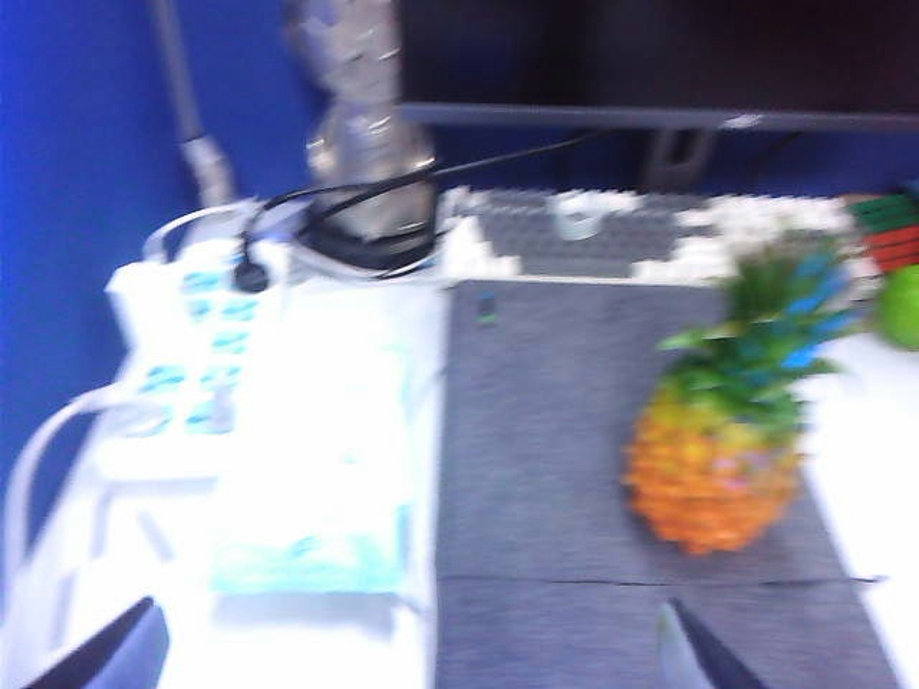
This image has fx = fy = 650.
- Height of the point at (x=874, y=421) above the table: 0.0 cm
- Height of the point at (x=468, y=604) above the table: 2.4 cm
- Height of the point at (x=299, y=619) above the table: 0.0 cm
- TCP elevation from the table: 31.0 cm
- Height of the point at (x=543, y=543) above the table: 2.4 cm
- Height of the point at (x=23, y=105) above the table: 22.3 cm
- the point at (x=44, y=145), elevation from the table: 19.2 cm
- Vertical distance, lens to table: 40.2 cm
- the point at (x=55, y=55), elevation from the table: 23.4 cm
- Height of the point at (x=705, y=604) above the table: 2.1 cm
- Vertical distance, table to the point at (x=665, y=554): 2.1 cm
